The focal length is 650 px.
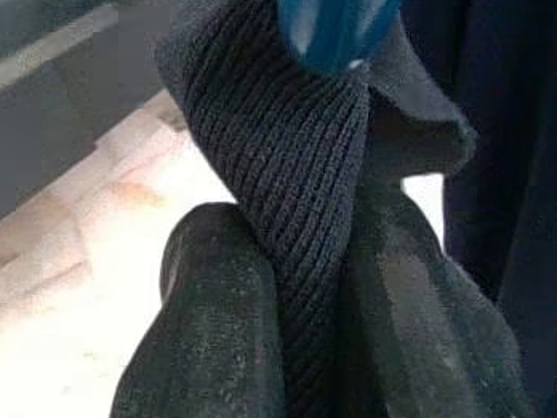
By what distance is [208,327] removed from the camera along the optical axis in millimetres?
62

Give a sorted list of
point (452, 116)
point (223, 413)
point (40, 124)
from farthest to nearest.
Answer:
1. point (40, 124)
2. point (452, 116)
3. point (223, 413)

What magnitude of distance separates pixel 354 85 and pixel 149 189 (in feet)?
3.209

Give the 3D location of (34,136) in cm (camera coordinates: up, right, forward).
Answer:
(8.7, -29.6, 77.2)

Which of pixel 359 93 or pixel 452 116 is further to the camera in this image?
pixel 452 116

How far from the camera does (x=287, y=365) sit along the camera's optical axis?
7.4cm

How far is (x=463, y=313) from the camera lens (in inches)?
2.55

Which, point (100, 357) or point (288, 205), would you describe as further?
point (100, 357)

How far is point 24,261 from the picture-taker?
0.993 meters

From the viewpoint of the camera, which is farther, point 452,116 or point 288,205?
point 452,116

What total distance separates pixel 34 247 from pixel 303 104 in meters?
1.012

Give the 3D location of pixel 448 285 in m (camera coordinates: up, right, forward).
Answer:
(-0.008, 0.018, 0.068)

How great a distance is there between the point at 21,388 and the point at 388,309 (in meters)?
0.935

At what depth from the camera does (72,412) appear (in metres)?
0.864

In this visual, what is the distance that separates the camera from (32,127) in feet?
2.513

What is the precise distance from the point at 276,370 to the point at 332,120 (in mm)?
28

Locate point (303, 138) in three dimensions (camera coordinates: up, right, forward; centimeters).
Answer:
(0.8, 0.3, 7.2)

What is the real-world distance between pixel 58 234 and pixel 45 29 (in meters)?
0.973

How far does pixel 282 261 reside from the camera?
0.073 metres

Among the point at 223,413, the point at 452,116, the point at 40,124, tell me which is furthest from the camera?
the point at 40,124

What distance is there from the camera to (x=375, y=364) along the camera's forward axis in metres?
0.061

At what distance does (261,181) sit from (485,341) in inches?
1.11

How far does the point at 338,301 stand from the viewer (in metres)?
0.074
